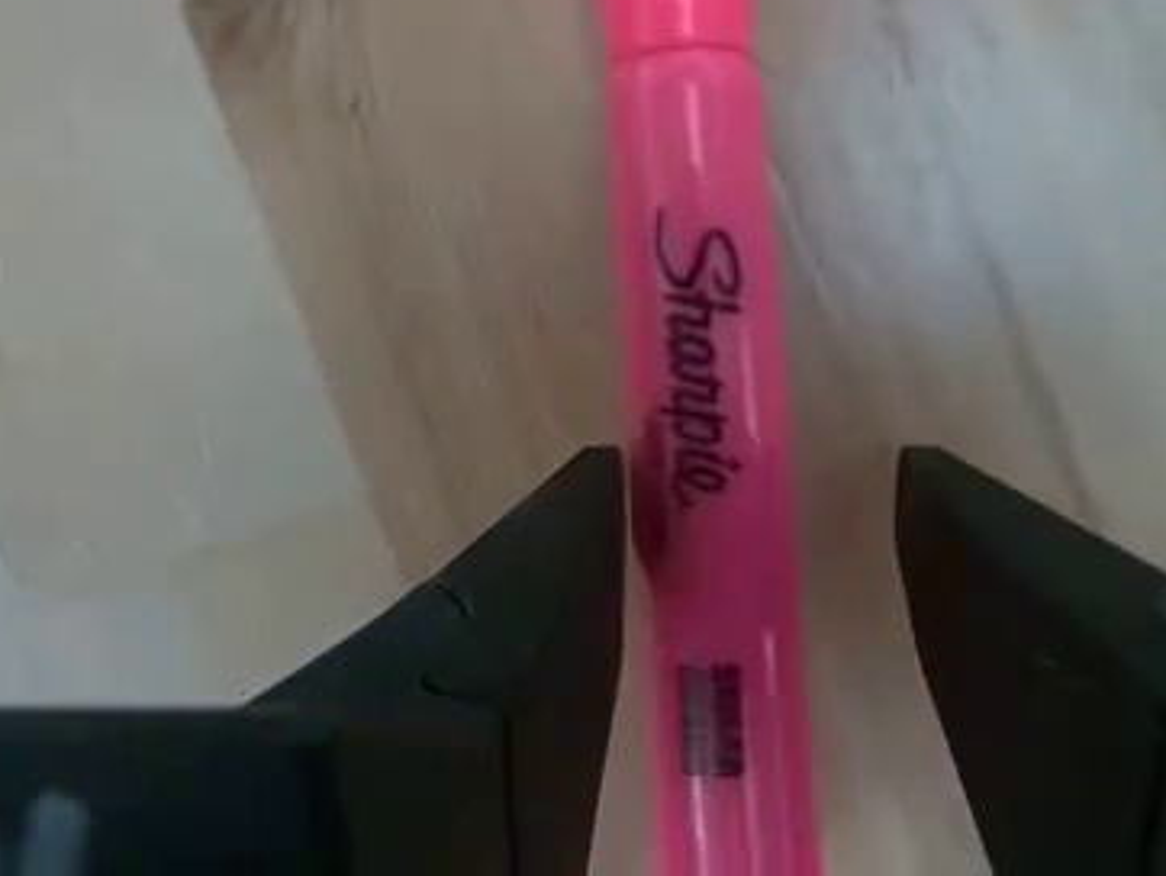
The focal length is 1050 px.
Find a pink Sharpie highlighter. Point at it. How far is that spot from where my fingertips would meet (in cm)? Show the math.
Where the fingertips would meet: pixel (762, 480), depth: about 10.9 cm
Pink Sharpie highlighter: pixel (684, 330), depth: about 10.3 cm
Ahead = object depth - fingertip depth = 10.3 - 10.9 = -0.6 cm
Right of the fingertips: about -0.8 cm
Down from the fingertips: about -1.6 cm
Distance = sqrt(ahead^2 + right^2 + down^2) = sqrt((-0.6)^2 + (-0.8)^2 + (-1.6)^2) = 1.9 cm
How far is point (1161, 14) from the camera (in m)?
0.115
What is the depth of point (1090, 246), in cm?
11.6
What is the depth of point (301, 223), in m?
0.118
